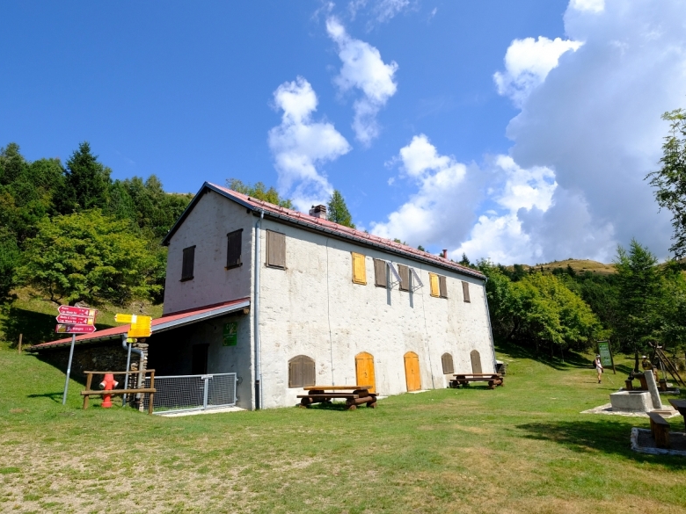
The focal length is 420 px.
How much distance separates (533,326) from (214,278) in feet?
119

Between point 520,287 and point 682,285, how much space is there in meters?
13.1

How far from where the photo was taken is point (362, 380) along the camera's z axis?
1767 cm

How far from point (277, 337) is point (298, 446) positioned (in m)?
7.75

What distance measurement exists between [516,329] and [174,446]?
43.6 meters

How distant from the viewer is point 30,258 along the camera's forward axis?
2383 cm

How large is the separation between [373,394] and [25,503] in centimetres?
1061

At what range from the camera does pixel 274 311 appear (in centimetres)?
1524

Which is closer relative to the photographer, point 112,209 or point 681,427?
point 681,427

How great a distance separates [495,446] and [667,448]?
2677mm

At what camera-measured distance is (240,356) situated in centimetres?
1454

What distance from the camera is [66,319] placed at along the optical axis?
439 inches

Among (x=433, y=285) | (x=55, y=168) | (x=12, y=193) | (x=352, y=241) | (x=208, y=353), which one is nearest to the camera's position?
(x=208, y=353)

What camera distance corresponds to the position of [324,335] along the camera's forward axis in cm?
1675

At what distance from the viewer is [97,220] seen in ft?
83.6

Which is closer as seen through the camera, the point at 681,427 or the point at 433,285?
the point at 681,427

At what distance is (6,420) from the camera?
9.24 metres

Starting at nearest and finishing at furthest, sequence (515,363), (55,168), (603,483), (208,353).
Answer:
(603,483) < (208,353) < (515,363) < (55,168)

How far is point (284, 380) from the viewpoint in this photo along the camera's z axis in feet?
48.9

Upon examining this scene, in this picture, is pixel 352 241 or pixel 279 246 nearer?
pixel 279 246

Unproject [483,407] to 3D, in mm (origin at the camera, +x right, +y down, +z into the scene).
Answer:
(4523, 4866, 13494)

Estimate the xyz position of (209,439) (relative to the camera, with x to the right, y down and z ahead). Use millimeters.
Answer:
(-2612, 3579, 8076)

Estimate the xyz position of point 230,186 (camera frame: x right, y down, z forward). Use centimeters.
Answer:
(-1167, -729, 4289)
